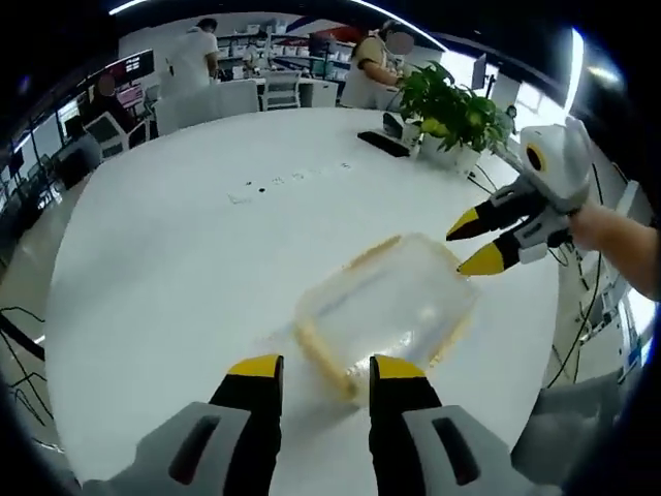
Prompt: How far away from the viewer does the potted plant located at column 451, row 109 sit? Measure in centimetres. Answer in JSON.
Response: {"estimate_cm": 43.8}

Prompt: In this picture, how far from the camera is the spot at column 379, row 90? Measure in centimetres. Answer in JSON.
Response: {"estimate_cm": 105.9}

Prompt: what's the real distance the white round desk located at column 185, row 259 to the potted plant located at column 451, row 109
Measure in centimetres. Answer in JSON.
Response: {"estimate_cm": 70.9}

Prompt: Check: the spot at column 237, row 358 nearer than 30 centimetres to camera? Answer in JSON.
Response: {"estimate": true}

